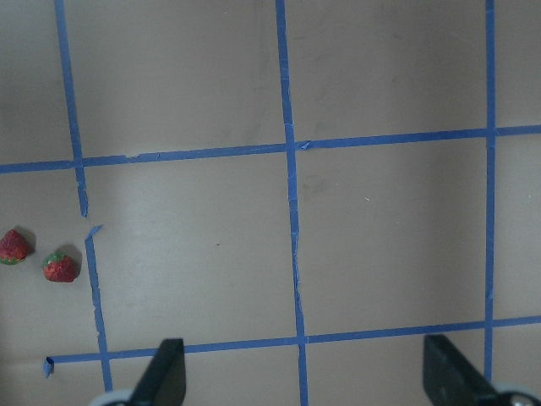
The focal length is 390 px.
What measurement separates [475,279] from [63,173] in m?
0.51

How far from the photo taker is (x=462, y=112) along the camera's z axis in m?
0.45

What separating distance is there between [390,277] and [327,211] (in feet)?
0.38

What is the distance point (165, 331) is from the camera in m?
0.48

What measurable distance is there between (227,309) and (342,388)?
0.18 meters

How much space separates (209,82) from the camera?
1.444ft

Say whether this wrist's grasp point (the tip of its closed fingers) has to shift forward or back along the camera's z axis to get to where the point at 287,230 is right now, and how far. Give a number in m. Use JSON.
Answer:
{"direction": "forward", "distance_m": 0.310}

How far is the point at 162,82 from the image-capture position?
1.438 ft

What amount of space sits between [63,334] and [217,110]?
0.33 m

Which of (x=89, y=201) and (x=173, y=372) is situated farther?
(x=89, y=201)

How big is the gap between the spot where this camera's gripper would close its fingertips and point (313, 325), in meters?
0.34

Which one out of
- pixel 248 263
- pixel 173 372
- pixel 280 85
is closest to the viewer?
pixel 173 372

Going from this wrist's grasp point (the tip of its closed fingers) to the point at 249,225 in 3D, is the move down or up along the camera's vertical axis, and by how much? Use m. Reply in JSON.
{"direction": "up", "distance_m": 0.033}

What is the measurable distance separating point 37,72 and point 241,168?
248 millimetres

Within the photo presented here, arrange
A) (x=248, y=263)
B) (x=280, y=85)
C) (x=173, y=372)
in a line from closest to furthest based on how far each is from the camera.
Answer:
1. (x=173, y=372)
2. (x=280, y=85)
3. (x=248, y=263)

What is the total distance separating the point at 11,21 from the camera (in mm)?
423

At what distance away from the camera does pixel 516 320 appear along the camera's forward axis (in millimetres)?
498

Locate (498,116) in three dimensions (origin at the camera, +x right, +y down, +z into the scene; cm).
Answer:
(26.4, -10.2, 45.6)

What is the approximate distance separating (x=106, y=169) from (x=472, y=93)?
429 mm

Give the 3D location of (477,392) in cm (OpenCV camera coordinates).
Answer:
(5.8, 5.3, 11.0)

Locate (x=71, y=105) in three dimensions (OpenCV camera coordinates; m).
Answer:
(-0.224, -0.111, 0.438)

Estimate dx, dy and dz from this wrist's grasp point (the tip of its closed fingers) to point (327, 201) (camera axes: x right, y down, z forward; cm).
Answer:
(5.4, -6.1, 30.6)

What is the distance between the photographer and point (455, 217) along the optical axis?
47.4 cm

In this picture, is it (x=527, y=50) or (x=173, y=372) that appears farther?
(x=527, y=50)

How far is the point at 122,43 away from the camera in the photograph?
0.43 metres

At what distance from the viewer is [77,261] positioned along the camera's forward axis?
468 mm
